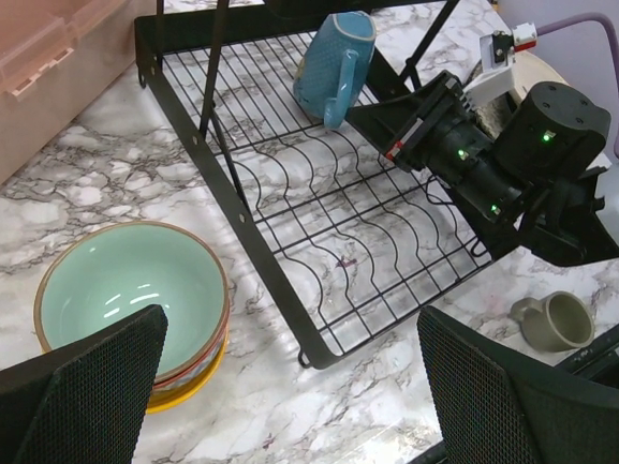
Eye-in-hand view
Question: What's the approach distance from the fingertips to the mint green bowl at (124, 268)? Use a full sentence.
Answer: To be level with the mint green bowl, the gripper must still advance 10.7 centimetres.

Question: What's the approach distance from the fingertips to the mug at (329, 83)? Use a full sentence.
Answer: To be level with the mug at (329, 83), the gripper must still advance 37.6 centimetres.

Question: In which lateral direction, left or right, does the mint green bowl sit relative to the gripper? Use a full sentence.
Answer: Aligning the TCP with the mint green bowl requires a shift to the left.

Question: The mug at (329, 83): left or right of the hand? Use a full sentence.
Answer: The side of the gripper that the mug at (329, 83) is on is the right.

